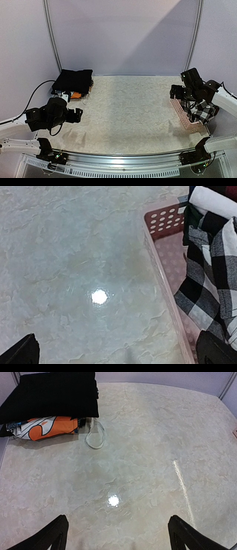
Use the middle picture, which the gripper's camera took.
1. My fingers need to get to the pink basket located at [162, 219]. Left or right, up or down, forward or back, by how much each? (in inches)
The end effector reaches the pink basket located at [162, 219] with its fingertips after moving 2.8 inches to the right, 0.4 inches up and 8.4 inches forward.
2. Relative to my fingertips, how far to the side is the checked shirt located at [231, 283]? (in inches)
Measured sideways from the fingers, the position of the checked shirt located at [231, 283] is 4.7 inches to the right.
3. How much more must the gripper move forward for its fingers to be level with the checked shirt located at [231, 283]? (in inches)
In the gripper's forward direction, the gap from the tips to the checked shirt located at [231, 283] measures 2.9 inches.
